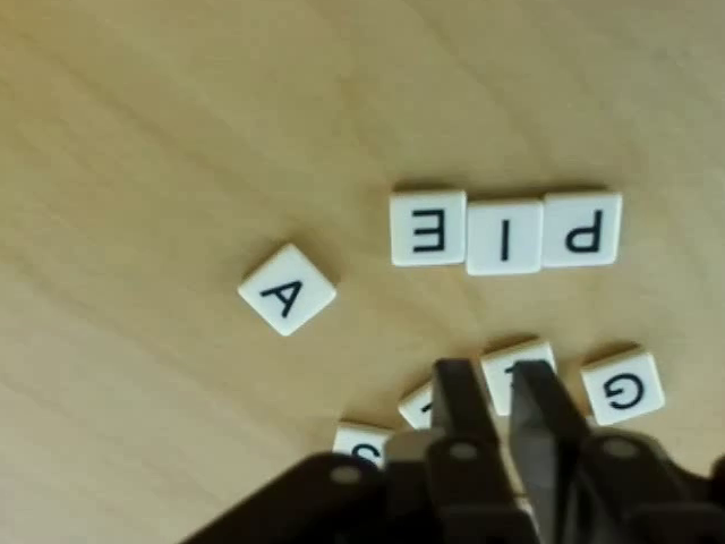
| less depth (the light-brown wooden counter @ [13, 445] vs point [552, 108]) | Point [552, 108]. |
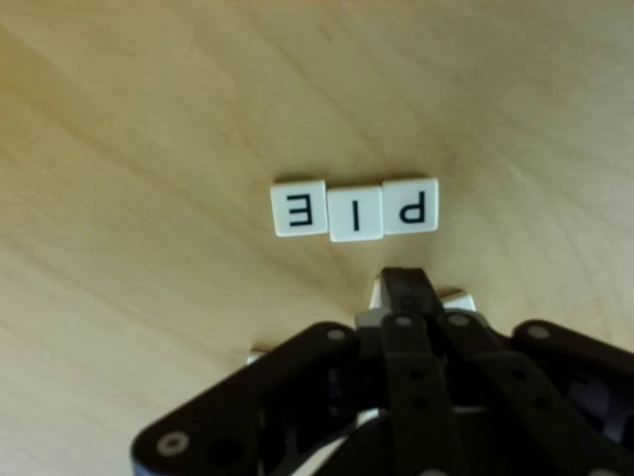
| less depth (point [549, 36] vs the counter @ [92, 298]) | Point [549, 36]. |
